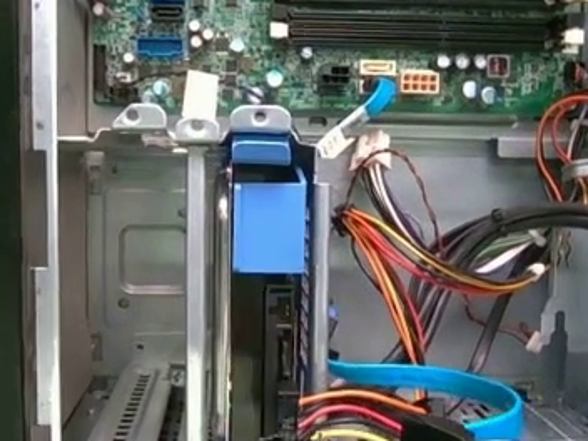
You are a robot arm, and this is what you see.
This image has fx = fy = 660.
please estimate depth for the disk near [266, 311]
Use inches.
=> Approximately 7.8 in.
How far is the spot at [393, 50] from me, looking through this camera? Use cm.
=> Approximately 33.2 cm.
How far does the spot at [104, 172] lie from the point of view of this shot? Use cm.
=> Approximately 33.8 cm.
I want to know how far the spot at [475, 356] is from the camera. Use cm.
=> Approximately 34.5 cm.
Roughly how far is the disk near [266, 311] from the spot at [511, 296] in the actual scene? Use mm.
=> Approximately 206 mm.
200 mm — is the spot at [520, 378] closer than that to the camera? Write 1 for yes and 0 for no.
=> 0
